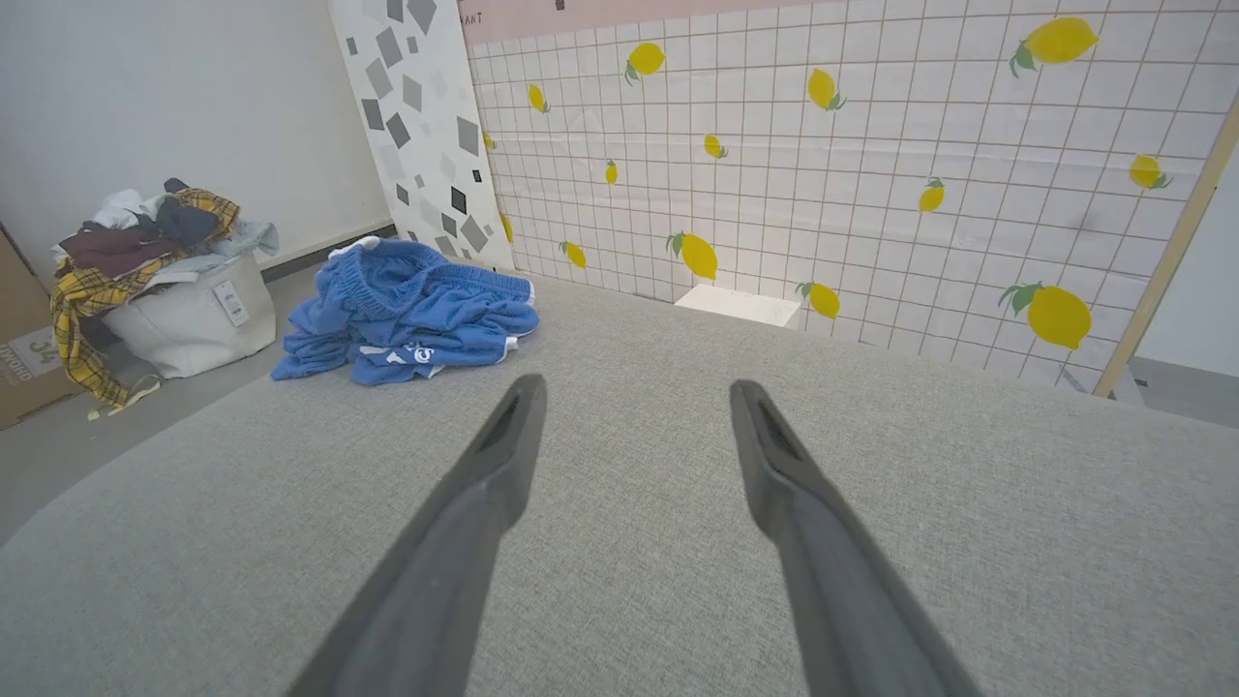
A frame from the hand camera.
Straight-line distance, the pale bag seen at <174, 327> to the garment seen at <410, 313>: 1.232 metres.
The pale bag seen at <174, 327> is approximately 0.234 metres in width.
